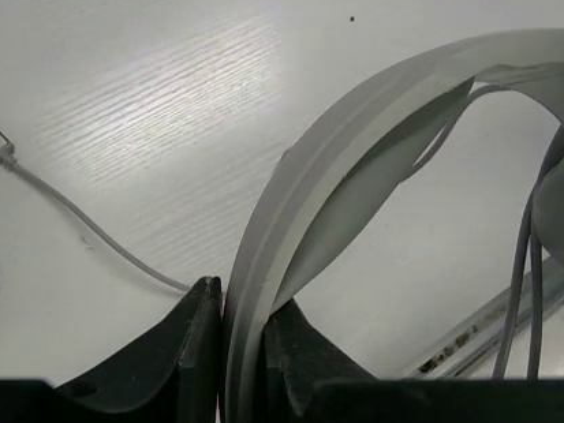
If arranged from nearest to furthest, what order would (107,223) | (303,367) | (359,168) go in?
(303,367), (359,168), (107,223)

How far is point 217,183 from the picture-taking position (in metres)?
0.368

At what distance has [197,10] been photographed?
0.386 metres

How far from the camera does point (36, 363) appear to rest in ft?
1.025

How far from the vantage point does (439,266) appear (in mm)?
411

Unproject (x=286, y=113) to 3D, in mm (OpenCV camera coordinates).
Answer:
(3, -71, 393)

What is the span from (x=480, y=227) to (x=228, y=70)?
230mm

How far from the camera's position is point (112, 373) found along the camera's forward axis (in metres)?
0.080

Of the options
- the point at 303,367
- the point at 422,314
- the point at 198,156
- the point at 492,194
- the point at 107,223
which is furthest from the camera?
the point at 492,194

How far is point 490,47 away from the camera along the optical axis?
124 mm

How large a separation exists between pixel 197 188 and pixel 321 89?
12.4cm

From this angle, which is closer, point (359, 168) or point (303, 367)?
point (303, 367)

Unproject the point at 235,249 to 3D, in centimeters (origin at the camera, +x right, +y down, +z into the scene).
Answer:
(-3.2, 2.6, 36.4)

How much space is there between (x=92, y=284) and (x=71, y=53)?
153mm

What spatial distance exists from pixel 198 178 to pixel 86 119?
3.24 inches

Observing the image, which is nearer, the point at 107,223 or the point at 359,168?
the point at 359,168

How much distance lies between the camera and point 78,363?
0.320 metres

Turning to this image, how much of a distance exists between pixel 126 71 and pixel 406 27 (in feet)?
0.744

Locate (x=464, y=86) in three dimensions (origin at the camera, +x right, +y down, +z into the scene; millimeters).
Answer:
(42, -28, 124)

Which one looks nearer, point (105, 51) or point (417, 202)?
point (105, 51)

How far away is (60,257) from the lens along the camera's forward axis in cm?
32.8

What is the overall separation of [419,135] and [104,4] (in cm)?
31.0

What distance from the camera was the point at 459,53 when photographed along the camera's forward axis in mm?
121
